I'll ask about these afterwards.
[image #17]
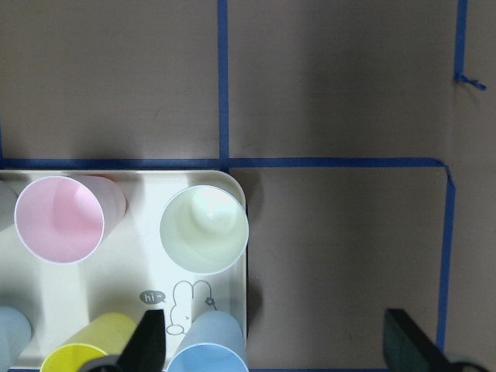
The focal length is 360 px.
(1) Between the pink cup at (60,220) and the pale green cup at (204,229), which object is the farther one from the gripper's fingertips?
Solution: pink cup
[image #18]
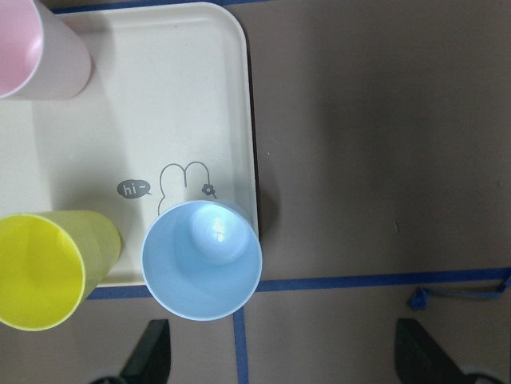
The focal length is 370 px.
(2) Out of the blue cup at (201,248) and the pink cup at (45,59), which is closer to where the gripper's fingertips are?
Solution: blue cup
